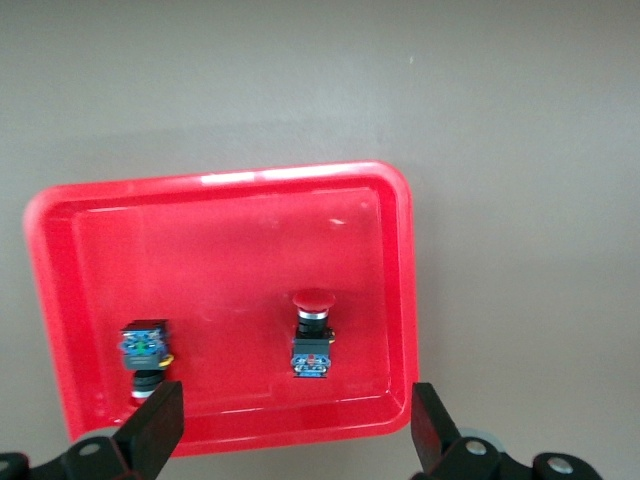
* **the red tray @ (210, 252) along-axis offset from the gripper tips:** 7.9in
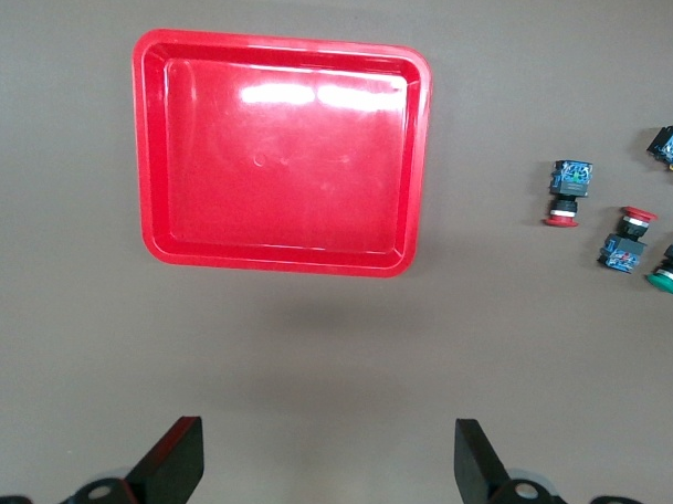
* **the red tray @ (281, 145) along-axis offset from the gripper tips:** 14.5in
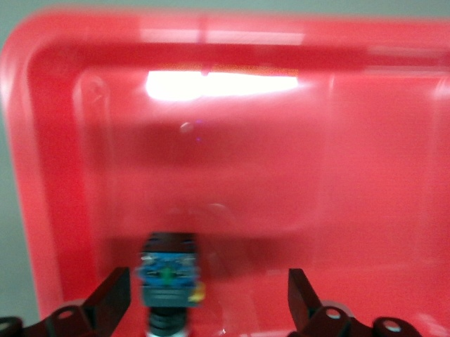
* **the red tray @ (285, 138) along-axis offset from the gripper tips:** 1.0in
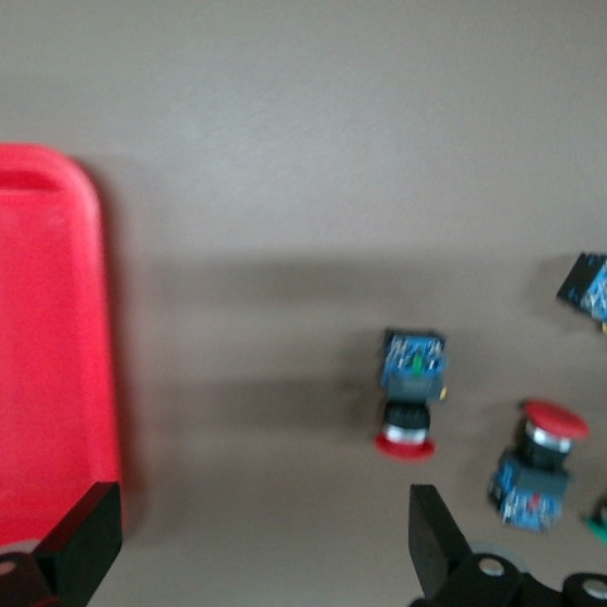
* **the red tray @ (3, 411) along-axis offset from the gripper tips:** 6.0in
